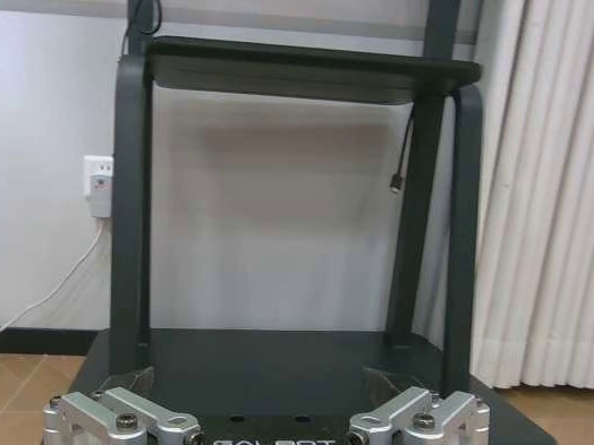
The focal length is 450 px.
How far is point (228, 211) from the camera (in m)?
0.931
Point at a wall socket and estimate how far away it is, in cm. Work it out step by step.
Location: (98, 167)
Opposite edges: (96, 216), (99, 156)
Apparent size = √((99 - 96)² + (216 - 156)²) = 60 px
True size ≈ 12.1 cm
Depth = focal length × true size / apparent size = 450 × 12.1 / 60 = 90.8 cm
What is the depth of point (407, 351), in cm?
88.5
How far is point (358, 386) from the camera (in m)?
0.736
